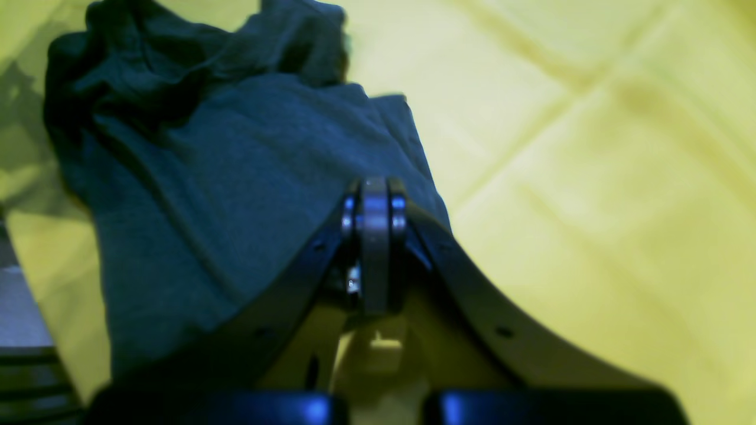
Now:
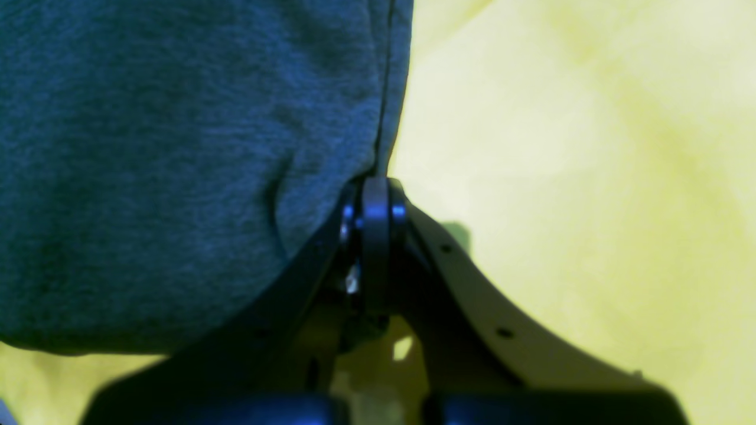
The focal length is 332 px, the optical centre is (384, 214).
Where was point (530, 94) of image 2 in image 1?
[508, 227]
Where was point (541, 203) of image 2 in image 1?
[526, 287]
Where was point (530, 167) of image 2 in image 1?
[515, 266]
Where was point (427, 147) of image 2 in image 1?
hidden
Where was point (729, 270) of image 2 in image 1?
[636, 319]
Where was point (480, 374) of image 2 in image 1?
on the gripper
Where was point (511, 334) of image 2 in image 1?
on the gripper
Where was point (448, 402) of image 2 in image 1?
on the gripper
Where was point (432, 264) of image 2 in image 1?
on the gripper
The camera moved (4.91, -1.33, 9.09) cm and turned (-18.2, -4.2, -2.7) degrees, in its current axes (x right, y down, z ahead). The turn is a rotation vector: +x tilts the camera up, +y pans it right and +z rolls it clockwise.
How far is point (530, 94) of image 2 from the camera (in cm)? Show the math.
In image 1: (508, 227)
Lens distortion: small
With the camera's turn undone = (508, 227) rotated by (18.2, 4.2, 2.7) degrees = (544, 125)
Disparity in y = 125 - 94 = 31 px
Pixels from centre = 125 - 214 = -89 px
Depth = (focal length × move down - pixels from centre × move ahead) / disparity = (332 × (-1.33) - (-89) × 9.09) / 31 = (-441.56 - (-809.01)) / 31 = 367.45 / 31 = 11.9 cm
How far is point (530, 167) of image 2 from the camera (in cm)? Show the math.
In image 1: (515, 266)
Lens distortion: small
With the camera's turn undone = (515, 266) rotated by (18.2, 4.2, 2.7) degrees = (544, 167)
Disparity in x = 544 - 530 = 14 px
Pixels from centre = 544 - 384 = 160 px
Depth = (focal length × move right - pixels from centre × move ahead) / disparity = (332 × 4.91 - 160 × 9.09) / 14 = (1630.12 - 1454.4) / 14 = 175.72 / 14 = 12.6 cm
